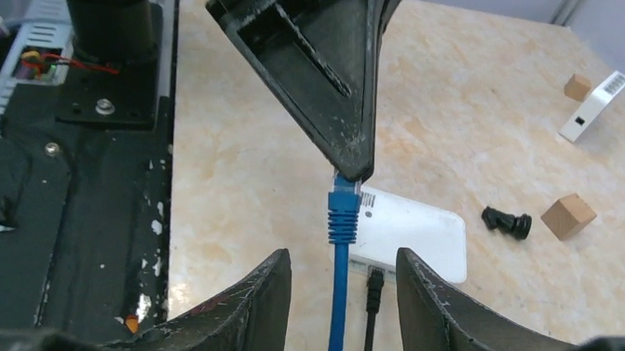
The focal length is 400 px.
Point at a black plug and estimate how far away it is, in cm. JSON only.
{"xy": [515, 225], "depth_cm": 36.3}
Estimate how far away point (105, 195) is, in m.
0.28
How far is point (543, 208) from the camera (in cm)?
41.2
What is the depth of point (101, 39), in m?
0.34
